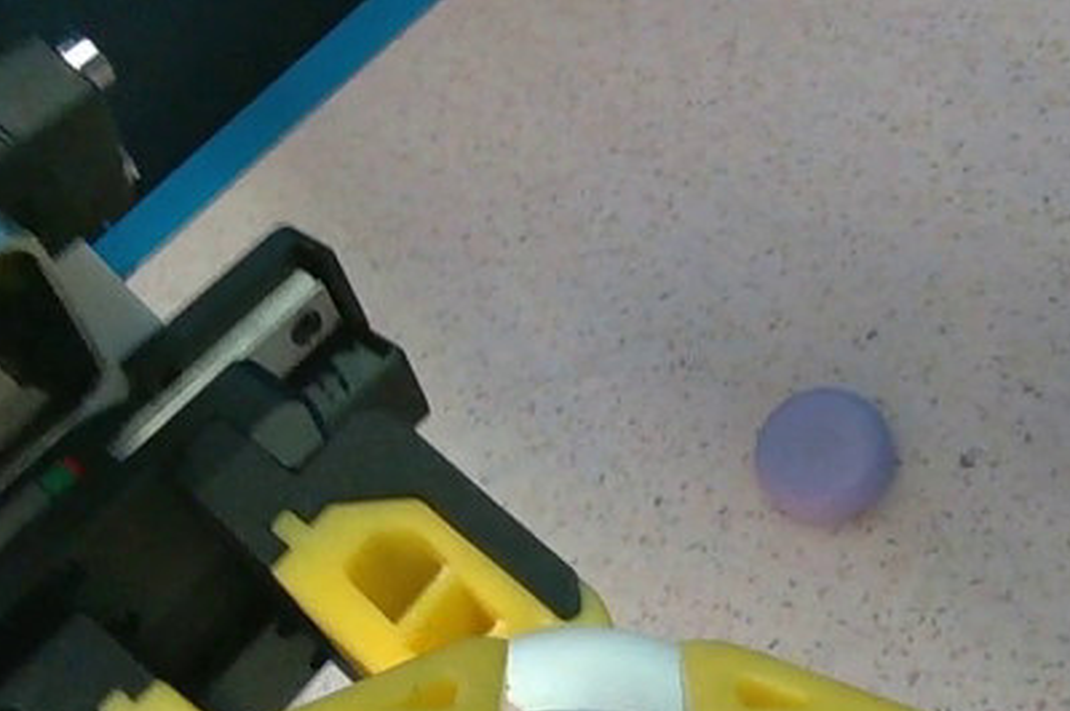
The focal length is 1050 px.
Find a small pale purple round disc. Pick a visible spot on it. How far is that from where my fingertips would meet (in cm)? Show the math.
Where the fingertips would meet: at (597, 696), depth: about 9.3 cm
Small pale purple round disc: at (825, 445), depth: about 36.9 cm
Forward = object depth - fingertip depth = 36.9 - 9.3 = 27.6 cm
Right of the fingertips: about 8.4 cm
Down from the fingertips: about 1.4 cm
Distance = sqrt(forward^2 + right^2 + down^2) = sqrt(27.6^2 + 8.4^2 + 1.4^2) = 28.9 cm
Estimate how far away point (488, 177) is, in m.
0.558
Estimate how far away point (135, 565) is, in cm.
14.1
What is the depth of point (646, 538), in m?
0.402
